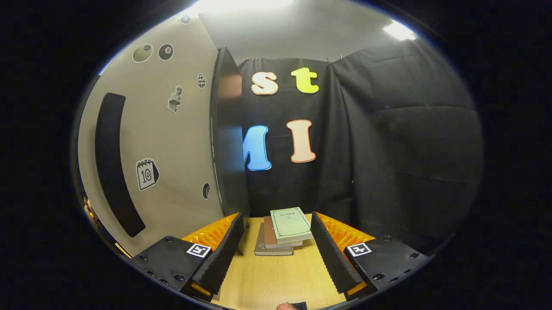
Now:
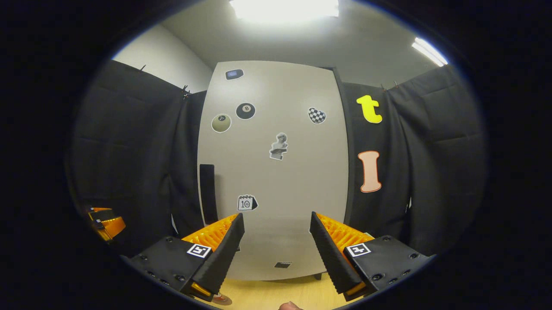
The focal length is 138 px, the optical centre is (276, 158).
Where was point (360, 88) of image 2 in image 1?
[298, 62]
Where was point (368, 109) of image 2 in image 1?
[303, 80]
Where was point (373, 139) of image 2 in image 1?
[306, 109]
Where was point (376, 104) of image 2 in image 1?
[313, 75]
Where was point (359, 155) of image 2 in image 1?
[288, 123]
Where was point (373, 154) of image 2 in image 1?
[304, 123]
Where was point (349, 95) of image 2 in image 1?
[284, 68]
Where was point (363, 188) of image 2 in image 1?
[293, 158]
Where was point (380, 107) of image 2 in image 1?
[318, 78]
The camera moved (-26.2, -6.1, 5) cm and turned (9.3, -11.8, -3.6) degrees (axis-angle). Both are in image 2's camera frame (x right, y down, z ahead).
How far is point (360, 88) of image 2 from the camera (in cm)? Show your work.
In image 1: (298, 62)
Lens distortion: too large to triangulate
Depth: about 78.3 cm
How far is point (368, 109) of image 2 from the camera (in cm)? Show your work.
In image 1: (303, 80)
Lens distortion: too large to triangulate
Depth: about 75.5 cm
